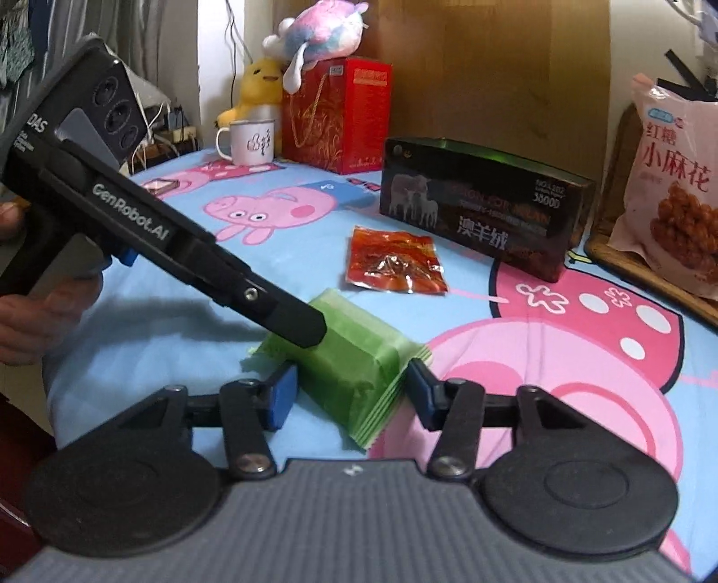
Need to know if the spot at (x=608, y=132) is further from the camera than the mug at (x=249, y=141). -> no
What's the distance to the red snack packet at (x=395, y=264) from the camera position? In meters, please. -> around 0.245 m
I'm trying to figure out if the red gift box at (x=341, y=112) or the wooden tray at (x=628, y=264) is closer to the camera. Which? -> the wooden tray
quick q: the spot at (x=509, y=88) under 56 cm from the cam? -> yes
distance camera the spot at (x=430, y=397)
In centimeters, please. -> around 9.7 cm
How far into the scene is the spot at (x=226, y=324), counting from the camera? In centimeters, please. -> around 20.1 cm
